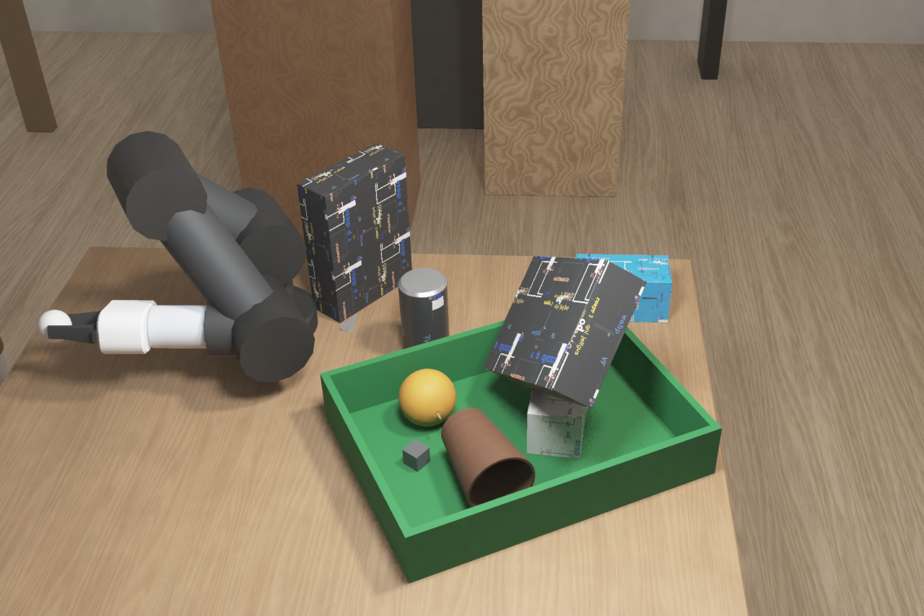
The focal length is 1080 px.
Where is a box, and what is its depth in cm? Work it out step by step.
Pixel: (356, 230)
Edge pixels: (349, 156), (368, 304)
Size in pixels = √((368 - 349)² + (304 - 156)²) = 149 px
Actual size ≈ 22.5 cm
Depth = focal length × actual size / size in pixels = 1080 × 22.5 / 149 = 163.1 cm
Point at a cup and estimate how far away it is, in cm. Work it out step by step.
Pixel: (481, 451)
Edge pixels: (453, 465), (511, 442)
Size in pixels = √((511 - 453)² + (465 - 442)²) = 62 px
Actual size ≈ 7.2 cm
Depth = focal length × actual size / size in pixels = 1080 × 7.2 / 62 = 125.4 cm
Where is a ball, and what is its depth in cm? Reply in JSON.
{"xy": [52, 320], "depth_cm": 138.8}
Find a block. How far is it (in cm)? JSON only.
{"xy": [416, 455], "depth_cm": 131.4}
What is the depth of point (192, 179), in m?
1.325
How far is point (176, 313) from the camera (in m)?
1.393
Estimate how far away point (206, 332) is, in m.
1.378
